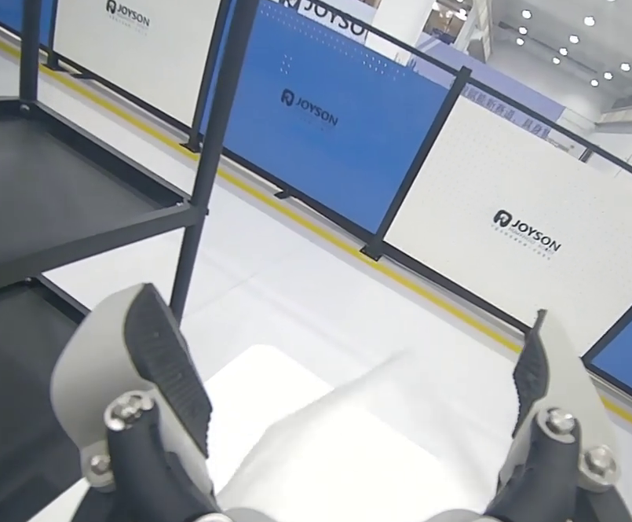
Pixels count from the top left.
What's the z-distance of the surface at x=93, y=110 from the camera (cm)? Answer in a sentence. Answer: Measured from the camera, the surface at x=93, y=110 is 261.9cm away.
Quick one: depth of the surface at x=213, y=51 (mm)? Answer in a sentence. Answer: The range from the camera to the surface at x=213, y=51 is 2468mm.
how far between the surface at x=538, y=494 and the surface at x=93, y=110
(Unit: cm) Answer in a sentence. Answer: The distance separating the surface at x=538, y=494 and the surface at x=93, y=110 is roughly 314.1cm.
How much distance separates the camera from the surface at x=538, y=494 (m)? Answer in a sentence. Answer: From the viewpoint of this photo, the surface at x=538, y=494 is 0.060m away.
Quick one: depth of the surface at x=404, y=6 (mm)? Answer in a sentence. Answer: The depth of the surface at x=404, y=6 is 3938mm.
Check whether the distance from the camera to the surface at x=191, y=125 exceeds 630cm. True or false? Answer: False
